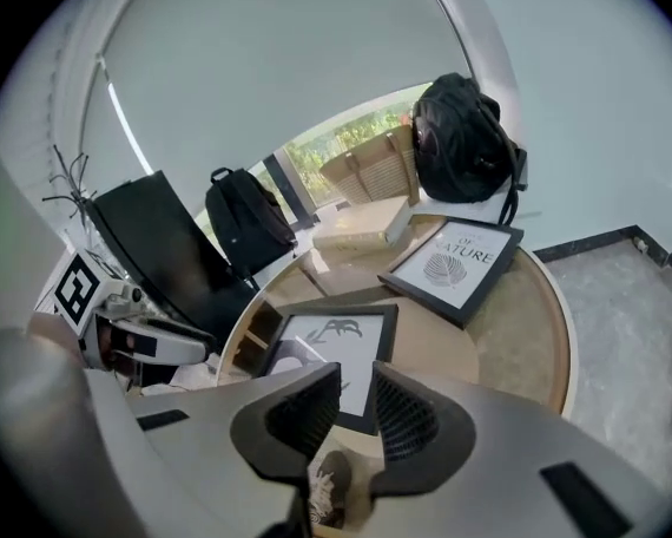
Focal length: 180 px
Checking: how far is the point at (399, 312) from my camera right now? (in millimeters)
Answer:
Around 233 mm
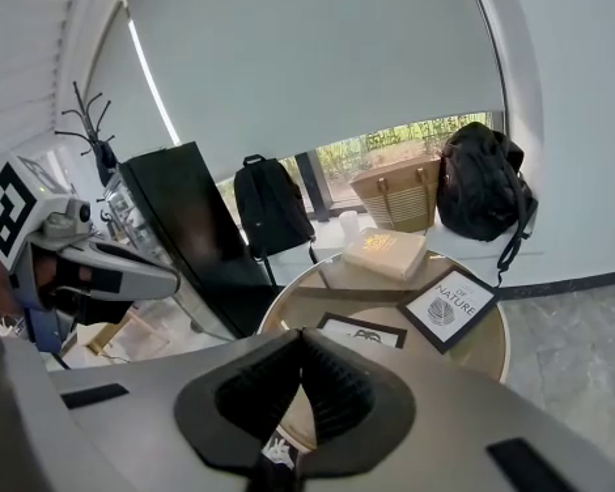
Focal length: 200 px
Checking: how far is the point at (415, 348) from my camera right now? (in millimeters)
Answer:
Around 373 mm
